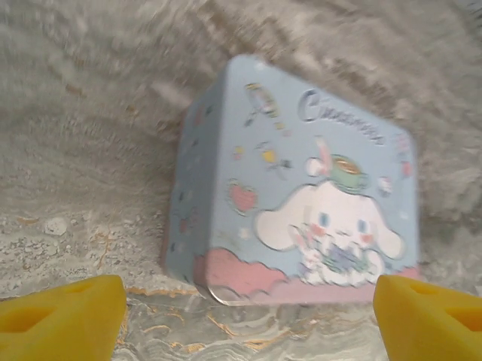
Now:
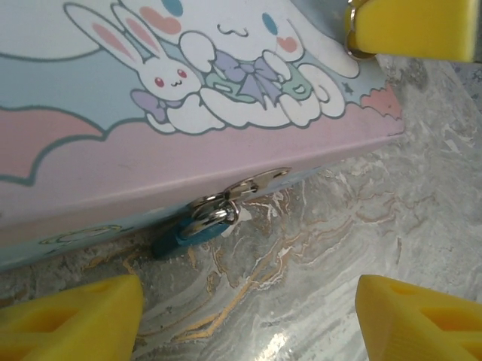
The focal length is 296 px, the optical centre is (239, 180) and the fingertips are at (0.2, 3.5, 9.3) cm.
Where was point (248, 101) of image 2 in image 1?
[336, 271]
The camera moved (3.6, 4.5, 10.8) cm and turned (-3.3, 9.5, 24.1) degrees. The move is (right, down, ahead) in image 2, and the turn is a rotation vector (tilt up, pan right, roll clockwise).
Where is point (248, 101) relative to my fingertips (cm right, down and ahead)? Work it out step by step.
Same point in image 1: (336, 271)
Lens distortion: small
With the camera's turn undone = (336, 271) rotated by (3.3, -9.5, -24.1) degrees = (308, 215)
Parallax in y = 215 - 101 = 114 px
Pixels from centre = 215 - 180 = 35 px
Depth = (focal length × move down - pixels from centre × move ahead) / parallax = (296 × 4.5 - 35 × 10.8) / 114 = (1332 - 378) / 114 = 954 / 114 = 8.4 cm
Right of the camera = (x - centre x) × depth / focal length = (248 - 239) × 8.4 / 296 = 0.3 cm
Down from the camera = (y - centre y) × depth / focal length = (101 - 180) × 8.4 / 296 = -2.2 cm
Offset = (right, down, depth) - fingertips = (0.3, -2.2, 8.4) - (0.2, 3.5, 9.3) = (0.1, -5.7, -0.9) cm
Between the fingers? no
